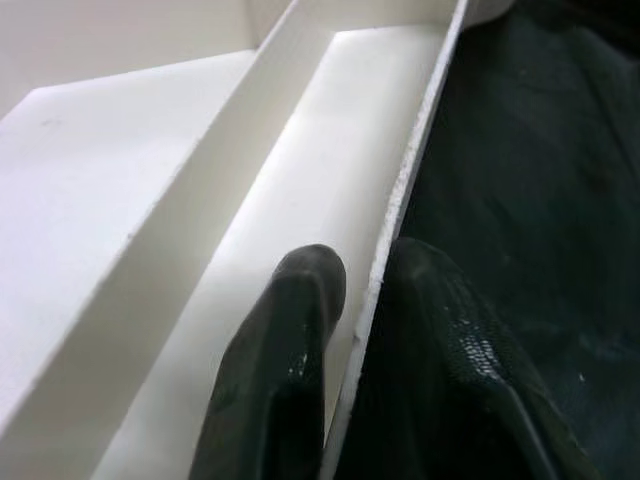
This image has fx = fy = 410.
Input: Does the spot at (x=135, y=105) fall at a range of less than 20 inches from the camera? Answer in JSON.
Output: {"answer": true}
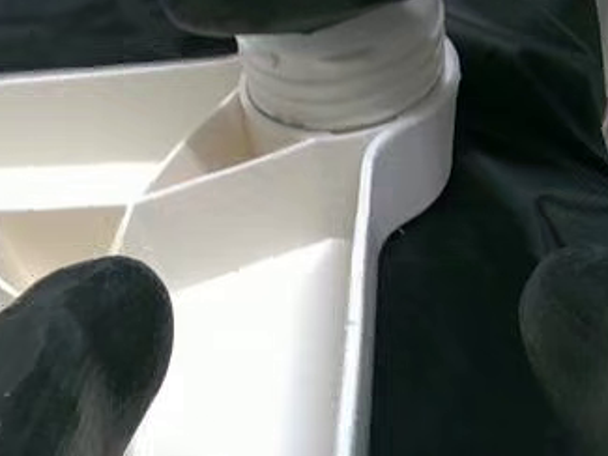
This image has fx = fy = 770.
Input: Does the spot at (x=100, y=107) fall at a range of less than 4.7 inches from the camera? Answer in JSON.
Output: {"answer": false}
